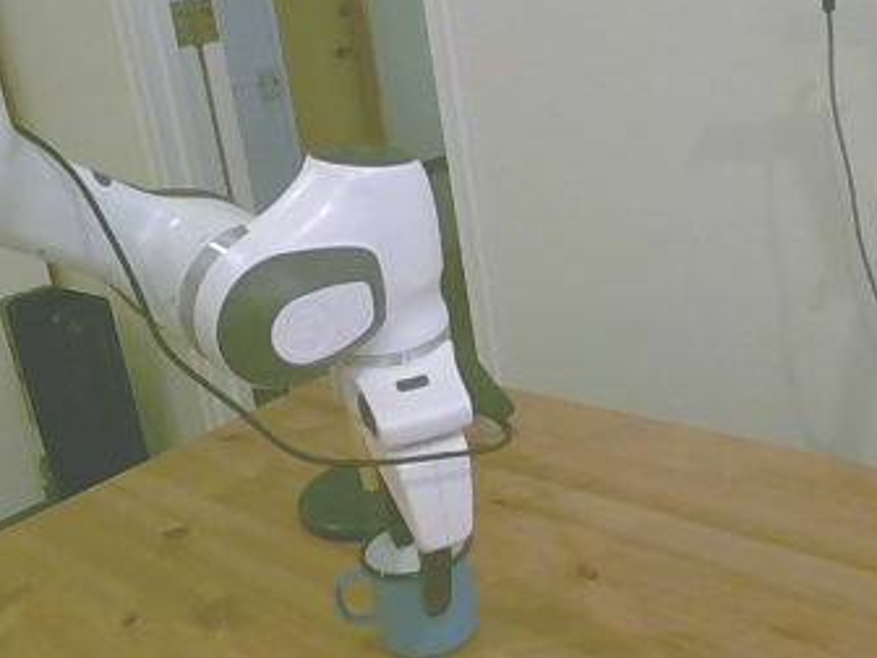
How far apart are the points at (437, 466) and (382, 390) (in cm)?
6.1
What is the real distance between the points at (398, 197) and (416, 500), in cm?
19.3
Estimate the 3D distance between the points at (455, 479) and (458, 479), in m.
0.002
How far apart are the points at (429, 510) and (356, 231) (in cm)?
18.6
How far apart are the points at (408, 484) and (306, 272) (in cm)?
15.5
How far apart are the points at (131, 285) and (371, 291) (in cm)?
16.3
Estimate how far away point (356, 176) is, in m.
0.634
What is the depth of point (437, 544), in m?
0.668
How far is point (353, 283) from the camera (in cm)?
61.8
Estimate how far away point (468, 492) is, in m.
0.667
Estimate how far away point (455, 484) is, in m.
0.663
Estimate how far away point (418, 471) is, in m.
0.655
